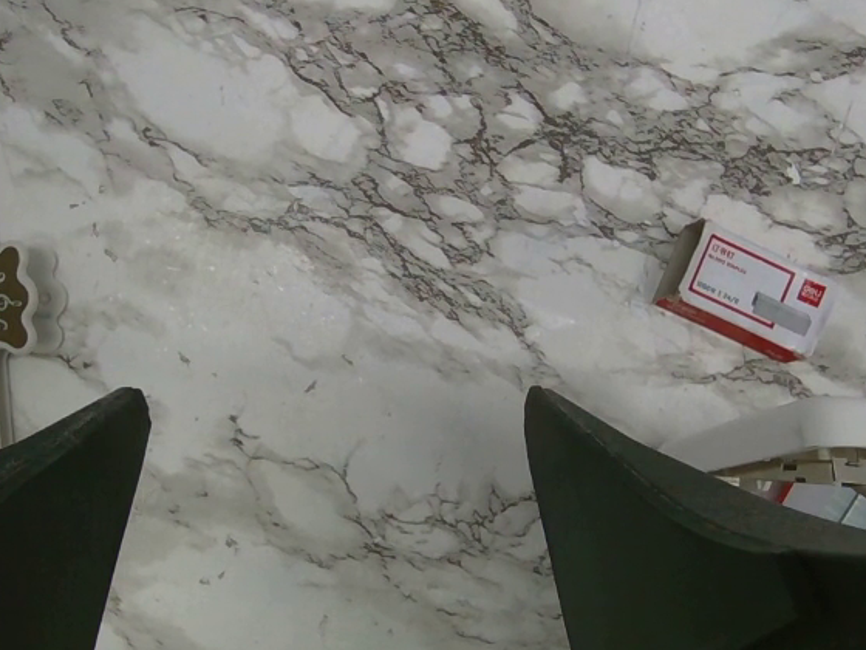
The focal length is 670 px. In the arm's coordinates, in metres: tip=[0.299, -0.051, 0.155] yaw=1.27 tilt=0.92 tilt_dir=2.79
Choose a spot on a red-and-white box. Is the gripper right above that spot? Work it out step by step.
Red-and-white box: pixel (735, 287)
Going straight down, the gripper lands at: (322, 375)
Gap right in the image: about 0.178 m
Gap up in the image: about 0.038 m
Image right, in the arm's axes = (cos(yaw), sin(yaw)) = (cos(1.27), sin(1.27)) = (0.296, 0.955)
Image up, in the arm's axes = (-sin(yaw), cos(yaw)) = (-0.955, 0.296)
Move = gap right * image right + gap up * image up = 0.178 * (0.296, 0.955) + 0.038 * (-0.955, 0.296) = (0.016, 0.181) m
Target = tip + move = (0.299, -0.051) + (0.016, 0.181) = (0.315, 0.130) m
Distance to move = sqrt(0.016^2 + 0.181^2) = 0.182 m
Lined up (within 0.02 m)? 0.182 >= 0.02, so no
